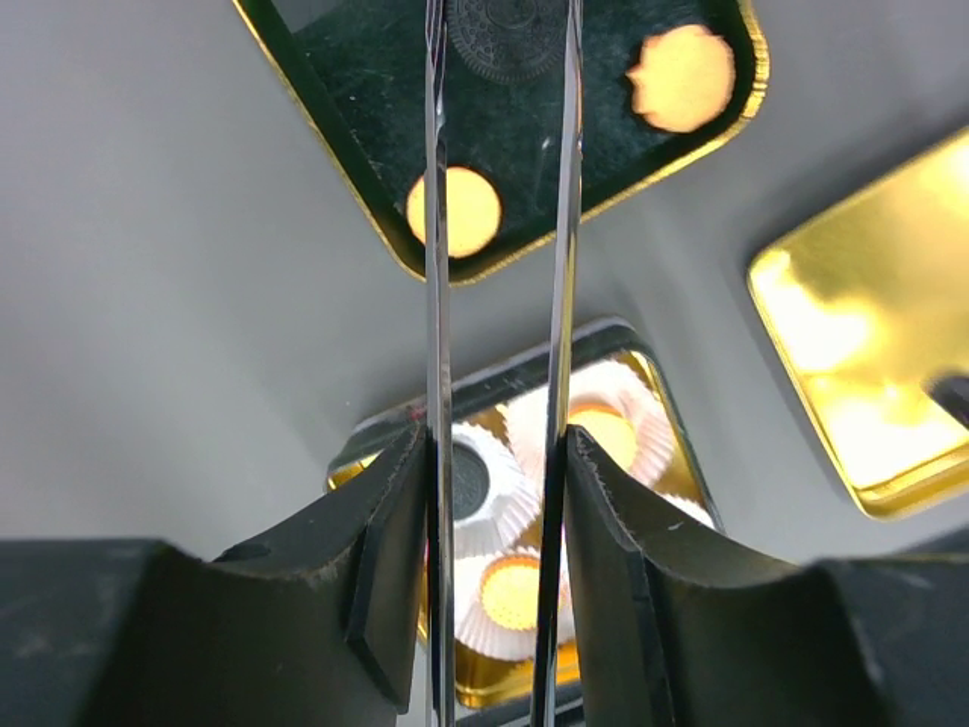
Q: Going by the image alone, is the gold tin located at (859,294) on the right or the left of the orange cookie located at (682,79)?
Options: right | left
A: right
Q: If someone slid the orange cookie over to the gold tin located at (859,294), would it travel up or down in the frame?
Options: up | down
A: down
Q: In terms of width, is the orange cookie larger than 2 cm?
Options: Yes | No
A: Yes
